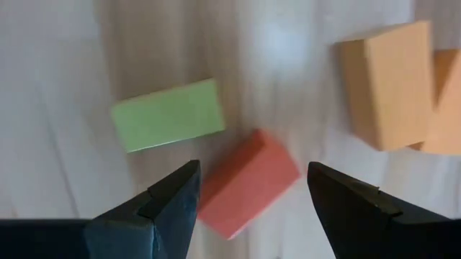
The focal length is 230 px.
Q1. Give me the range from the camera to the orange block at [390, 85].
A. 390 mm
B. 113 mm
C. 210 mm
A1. B

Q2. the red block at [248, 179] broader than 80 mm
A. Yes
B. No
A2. B

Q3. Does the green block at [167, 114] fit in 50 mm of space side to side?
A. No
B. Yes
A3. B

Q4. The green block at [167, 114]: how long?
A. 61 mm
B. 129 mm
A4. A

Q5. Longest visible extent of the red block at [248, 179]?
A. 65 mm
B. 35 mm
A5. A

